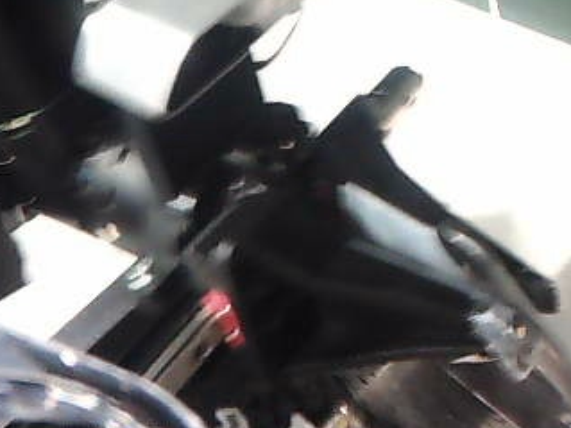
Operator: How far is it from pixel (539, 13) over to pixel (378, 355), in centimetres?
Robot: 21.3 cm.
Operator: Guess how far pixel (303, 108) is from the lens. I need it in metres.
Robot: 0.471 m.
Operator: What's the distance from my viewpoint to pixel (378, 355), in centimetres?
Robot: 21.3 cm.
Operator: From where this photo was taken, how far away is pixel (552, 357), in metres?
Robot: 0.209 m.
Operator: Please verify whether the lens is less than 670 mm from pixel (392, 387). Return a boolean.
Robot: True
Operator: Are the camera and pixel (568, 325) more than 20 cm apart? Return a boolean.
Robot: True
